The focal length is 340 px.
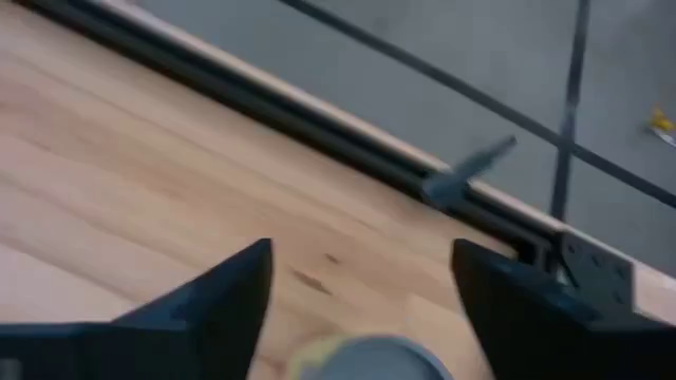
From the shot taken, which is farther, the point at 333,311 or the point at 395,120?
the point at 395,120

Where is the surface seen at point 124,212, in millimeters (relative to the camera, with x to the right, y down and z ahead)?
(-132, 12, 213)

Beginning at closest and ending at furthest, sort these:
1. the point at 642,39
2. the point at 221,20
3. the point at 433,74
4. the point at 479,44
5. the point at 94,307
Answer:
1. the point at 94,307
2. the point at 221,20
3. the point at 433,74
4. the point at 479,44
5. the point at 642,39

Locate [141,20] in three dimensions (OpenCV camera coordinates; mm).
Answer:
(-144, -128, 251)

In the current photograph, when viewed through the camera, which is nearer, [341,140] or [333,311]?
[333,311]

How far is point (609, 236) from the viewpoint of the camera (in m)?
1.41

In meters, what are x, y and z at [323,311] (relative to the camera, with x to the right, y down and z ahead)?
(-0.008, 0.076, 0.219)

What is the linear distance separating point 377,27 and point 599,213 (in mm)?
1254

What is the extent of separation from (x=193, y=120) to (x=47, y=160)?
0.09m

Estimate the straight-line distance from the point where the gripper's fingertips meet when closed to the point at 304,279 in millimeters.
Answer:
125

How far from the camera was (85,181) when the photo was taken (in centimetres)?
21.4

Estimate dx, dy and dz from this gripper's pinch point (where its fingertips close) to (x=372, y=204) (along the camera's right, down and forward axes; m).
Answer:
(0.017, -0.010, 0.147)

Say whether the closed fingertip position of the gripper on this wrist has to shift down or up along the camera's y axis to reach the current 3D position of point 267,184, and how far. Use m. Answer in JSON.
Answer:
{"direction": "up", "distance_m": 0.025}

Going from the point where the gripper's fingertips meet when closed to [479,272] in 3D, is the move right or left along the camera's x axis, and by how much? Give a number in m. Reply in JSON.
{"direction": "right", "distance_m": 0.028}

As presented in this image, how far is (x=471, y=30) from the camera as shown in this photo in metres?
1.69

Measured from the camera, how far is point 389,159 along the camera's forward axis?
26.2 centimetres

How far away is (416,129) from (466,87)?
1.267 feet

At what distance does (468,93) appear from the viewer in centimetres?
150.7

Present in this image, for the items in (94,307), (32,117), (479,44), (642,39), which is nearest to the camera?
(94,307)

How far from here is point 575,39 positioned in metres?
1.88

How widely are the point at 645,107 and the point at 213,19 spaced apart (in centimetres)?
218.6

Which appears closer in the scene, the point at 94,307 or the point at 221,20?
the point at 94,307

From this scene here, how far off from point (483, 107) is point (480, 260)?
156.4cm

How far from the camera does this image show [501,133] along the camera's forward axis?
144.6 centimetres

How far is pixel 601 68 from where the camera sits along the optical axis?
6.078ft

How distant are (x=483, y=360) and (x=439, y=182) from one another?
12.4cm

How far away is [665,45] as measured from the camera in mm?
2089
